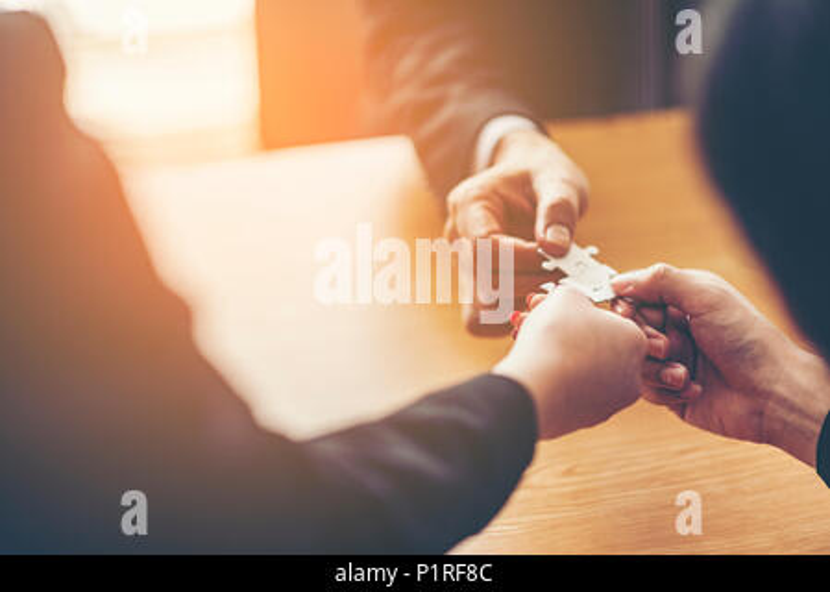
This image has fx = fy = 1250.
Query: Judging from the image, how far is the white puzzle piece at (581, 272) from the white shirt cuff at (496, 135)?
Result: About 6.9 inches
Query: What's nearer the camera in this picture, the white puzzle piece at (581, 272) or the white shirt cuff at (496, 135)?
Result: The white puzzle piece
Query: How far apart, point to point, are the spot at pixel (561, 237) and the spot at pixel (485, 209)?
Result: About 2.5 inches
